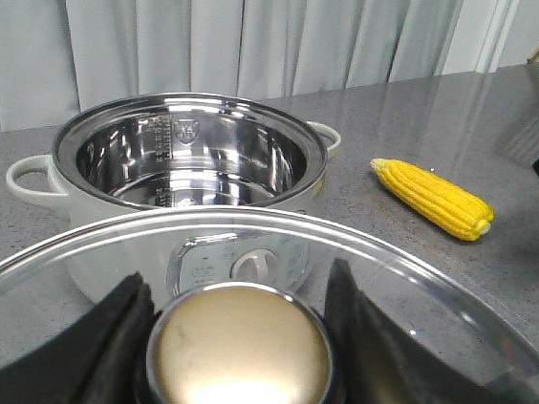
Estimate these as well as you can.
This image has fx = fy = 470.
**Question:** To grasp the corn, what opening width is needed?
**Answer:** 52mm

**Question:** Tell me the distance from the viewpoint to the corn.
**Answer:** 526mm

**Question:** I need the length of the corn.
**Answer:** 176mm

